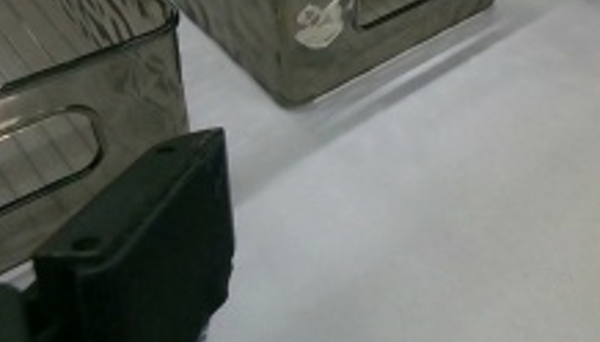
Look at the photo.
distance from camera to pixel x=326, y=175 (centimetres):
25.3
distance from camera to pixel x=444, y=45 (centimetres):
30.5
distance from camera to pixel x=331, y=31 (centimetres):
25.0
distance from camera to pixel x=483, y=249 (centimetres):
23.0
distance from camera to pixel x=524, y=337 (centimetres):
20.8
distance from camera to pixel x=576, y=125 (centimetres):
27.1
